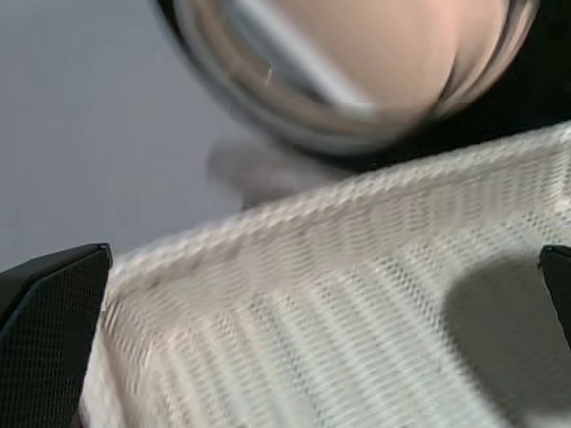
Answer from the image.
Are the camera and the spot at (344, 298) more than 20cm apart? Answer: yes
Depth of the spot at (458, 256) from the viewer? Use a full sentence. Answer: The distance from the camera to the spot at (458, 256) is 36.5cm.
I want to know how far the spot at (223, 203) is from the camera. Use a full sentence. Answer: Along the camera's viewing axis, the spot at (223, 203) is 80.8cm out.
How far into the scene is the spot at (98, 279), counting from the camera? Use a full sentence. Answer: The spot at (98, 279) has a depth from the camera of 10.5cm.
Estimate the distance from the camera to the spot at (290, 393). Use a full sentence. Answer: Along the camera's viewing axis, the spot at (290, 393) is 30.5cm out.
